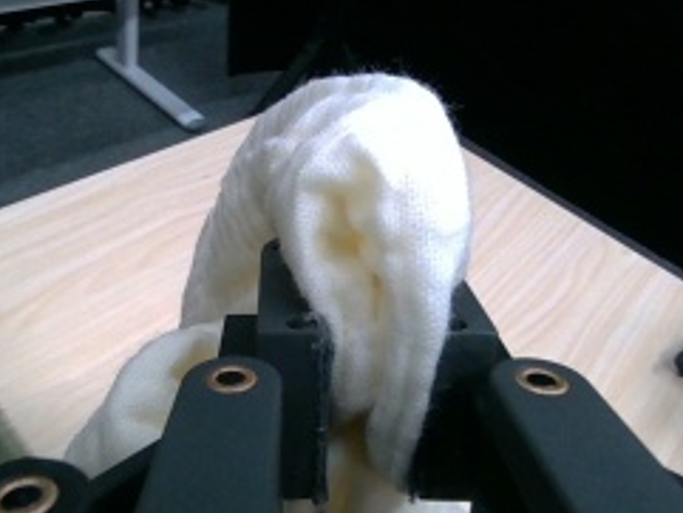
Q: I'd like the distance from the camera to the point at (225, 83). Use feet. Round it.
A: 7 ft
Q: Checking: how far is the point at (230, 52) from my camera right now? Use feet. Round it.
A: 6 ft
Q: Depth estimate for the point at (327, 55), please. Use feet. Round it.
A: 5 ft
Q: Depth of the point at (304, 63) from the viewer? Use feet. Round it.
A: 5 ft
